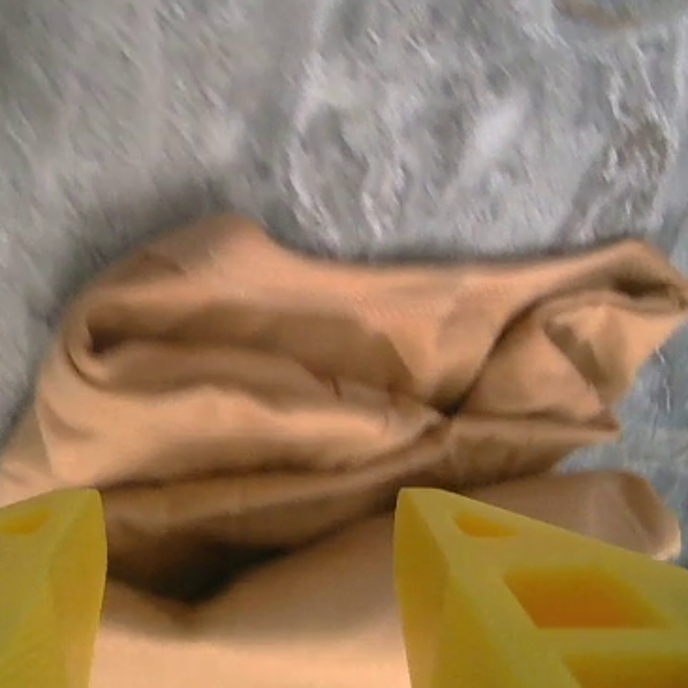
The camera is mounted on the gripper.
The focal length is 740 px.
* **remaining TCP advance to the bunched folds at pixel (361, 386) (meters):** 0.082
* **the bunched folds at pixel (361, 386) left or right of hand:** right
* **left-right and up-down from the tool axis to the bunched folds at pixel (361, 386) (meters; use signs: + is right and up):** (0.028, -0.036)
